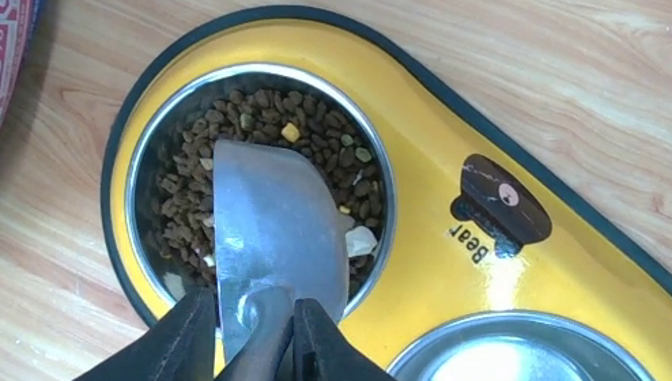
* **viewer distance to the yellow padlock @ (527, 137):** Not found.
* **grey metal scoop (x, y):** (276, 232)
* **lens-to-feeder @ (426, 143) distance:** 28 cm.
